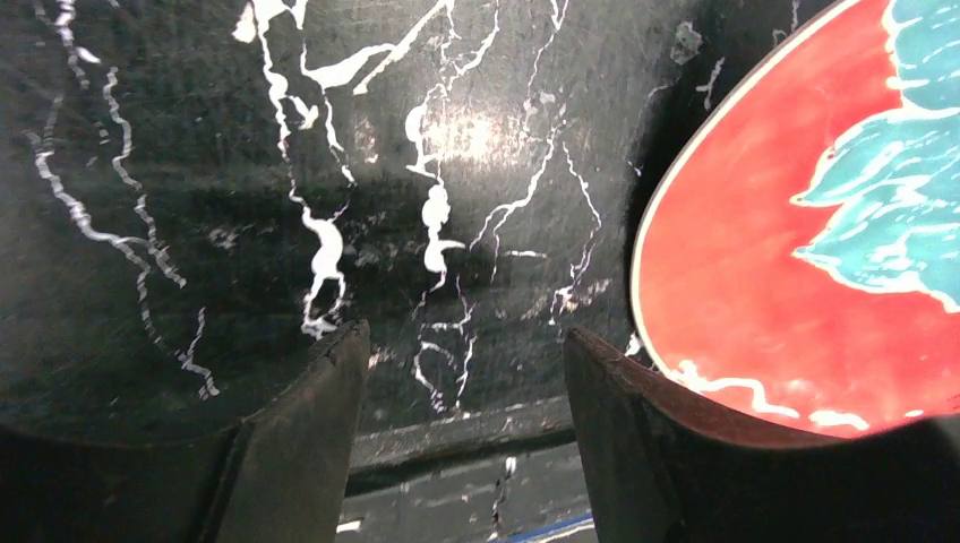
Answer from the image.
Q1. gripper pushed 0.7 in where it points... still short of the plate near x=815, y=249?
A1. Yep

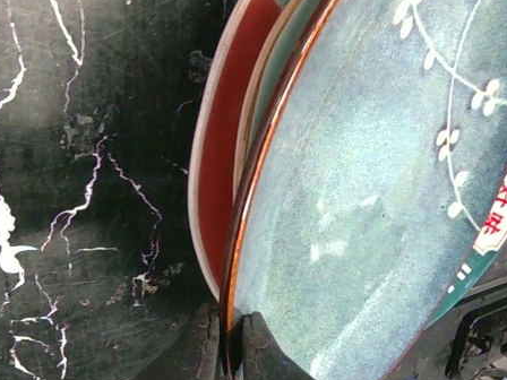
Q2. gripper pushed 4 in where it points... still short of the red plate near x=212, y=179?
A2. Nope

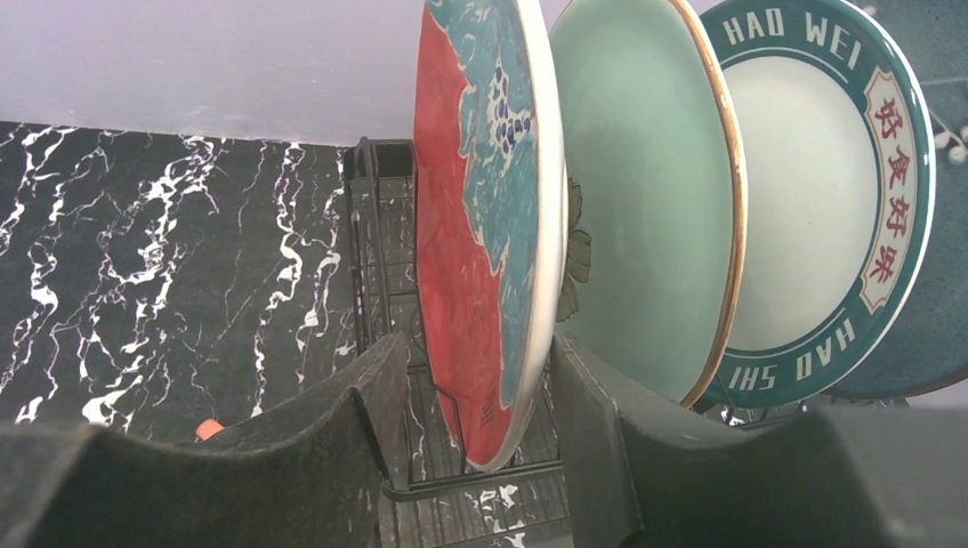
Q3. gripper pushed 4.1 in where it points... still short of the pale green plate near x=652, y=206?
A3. Nope

